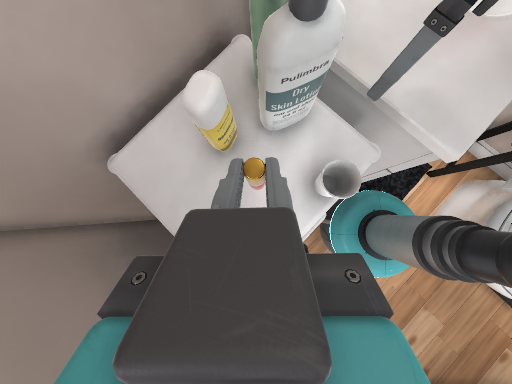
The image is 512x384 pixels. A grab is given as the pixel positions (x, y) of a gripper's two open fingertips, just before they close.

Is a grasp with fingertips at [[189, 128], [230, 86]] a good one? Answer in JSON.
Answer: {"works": true}

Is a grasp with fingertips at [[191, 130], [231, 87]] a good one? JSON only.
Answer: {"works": true}

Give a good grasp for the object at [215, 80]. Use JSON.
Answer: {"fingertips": [[182, 92], [237, 118]]}

